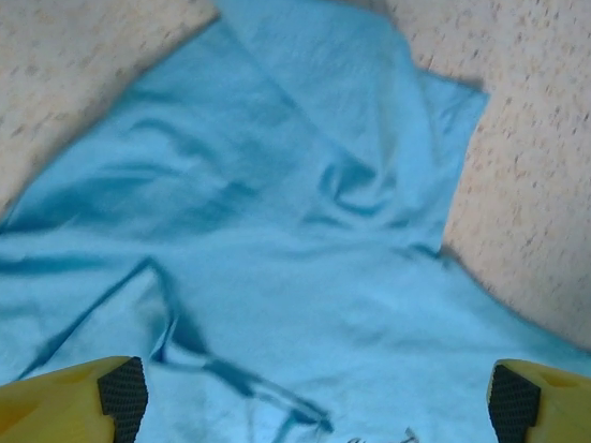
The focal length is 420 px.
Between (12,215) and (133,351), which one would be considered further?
(133,351)

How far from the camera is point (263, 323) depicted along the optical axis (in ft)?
0.709

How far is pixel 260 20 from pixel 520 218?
20.1 cm

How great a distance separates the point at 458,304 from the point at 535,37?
160mm

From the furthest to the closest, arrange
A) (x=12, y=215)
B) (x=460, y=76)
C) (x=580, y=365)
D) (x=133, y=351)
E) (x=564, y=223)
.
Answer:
(x=580, y=365) → (x=564, y=223) → (x=460, y=76) → (x=133, y=351) → (x=12, y=215)

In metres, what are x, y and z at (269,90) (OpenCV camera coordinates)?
(-0.011, -0.056, 0.180)

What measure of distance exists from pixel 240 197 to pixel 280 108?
0.043 meters

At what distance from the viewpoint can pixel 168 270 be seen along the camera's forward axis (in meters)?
0.189

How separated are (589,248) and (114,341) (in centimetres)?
31.4

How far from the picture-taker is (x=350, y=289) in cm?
22.9

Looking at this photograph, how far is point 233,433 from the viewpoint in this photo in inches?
8.91

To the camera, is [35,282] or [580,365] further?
[580,365]

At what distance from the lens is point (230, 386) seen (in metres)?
0.210

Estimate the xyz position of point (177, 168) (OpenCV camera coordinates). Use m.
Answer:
(-0.049, -0.022, 0.177)

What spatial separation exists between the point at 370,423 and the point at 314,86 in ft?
0.704

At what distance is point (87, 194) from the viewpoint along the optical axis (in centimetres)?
16.4

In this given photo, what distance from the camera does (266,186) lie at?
19.2cm

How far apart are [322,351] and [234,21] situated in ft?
0.564

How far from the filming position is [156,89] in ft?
0.536

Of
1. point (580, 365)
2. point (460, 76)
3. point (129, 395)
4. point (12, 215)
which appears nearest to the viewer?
point (129, 395)

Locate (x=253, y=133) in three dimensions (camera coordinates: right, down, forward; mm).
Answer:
(-18, -38, 183)

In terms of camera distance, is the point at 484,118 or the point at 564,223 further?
the point at 564,223

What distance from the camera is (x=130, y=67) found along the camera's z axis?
160mm
